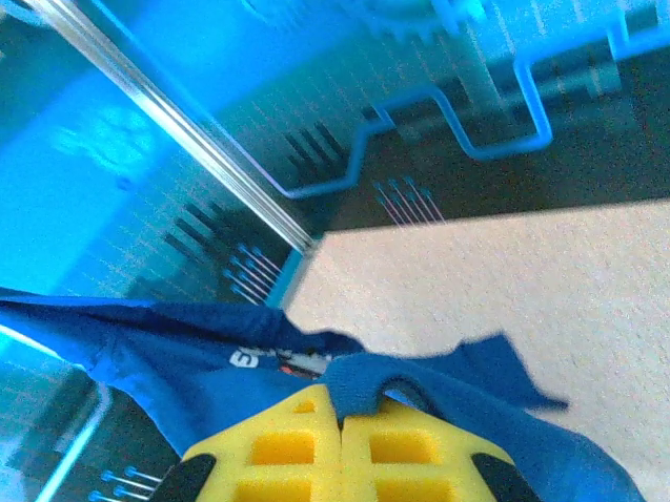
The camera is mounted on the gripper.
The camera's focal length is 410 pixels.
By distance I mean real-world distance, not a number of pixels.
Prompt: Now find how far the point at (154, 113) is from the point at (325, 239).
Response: 48 cm or so.

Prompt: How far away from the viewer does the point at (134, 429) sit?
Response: I'd say 82 cm.

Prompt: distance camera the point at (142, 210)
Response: 85 cm or so.

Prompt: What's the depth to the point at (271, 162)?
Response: About 90 cm.

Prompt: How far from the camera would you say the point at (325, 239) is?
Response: The point at (325, 239) sits about 104 cm away.

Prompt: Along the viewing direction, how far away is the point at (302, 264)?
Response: It's roughly 110 cm from the lens.

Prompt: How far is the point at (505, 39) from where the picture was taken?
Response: About 49 cm.

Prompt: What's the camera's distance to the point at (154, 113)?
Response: Somewhere near 86 cm.

